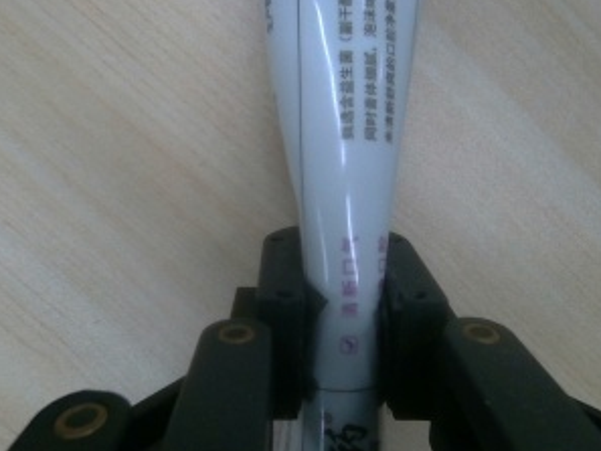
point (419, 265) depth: 8 centimeters
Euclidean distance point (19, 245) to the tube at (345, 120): 9 centimeters
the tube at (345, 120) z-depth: 8 centimeters
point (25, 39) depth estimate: 11 centimeters
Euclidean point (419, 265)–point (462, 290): 4 centimeters
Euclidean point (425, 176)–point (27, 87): 10 centimeters
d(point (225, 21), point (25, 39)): 5 centimeters
